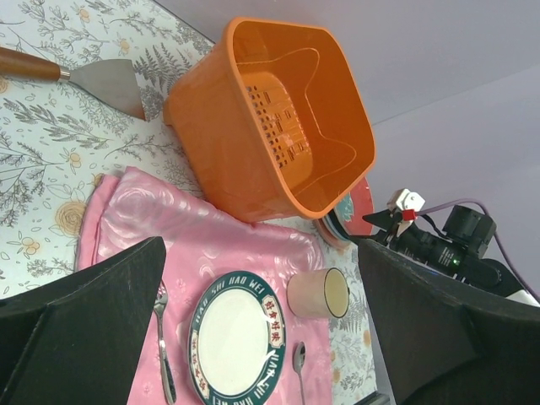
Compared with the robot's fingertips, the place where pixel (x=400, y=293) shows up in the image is lower.
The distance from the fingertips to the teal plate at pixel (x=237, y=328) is 38.9 centimetres.
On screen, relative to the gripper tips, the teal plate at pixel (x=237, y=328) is lower.
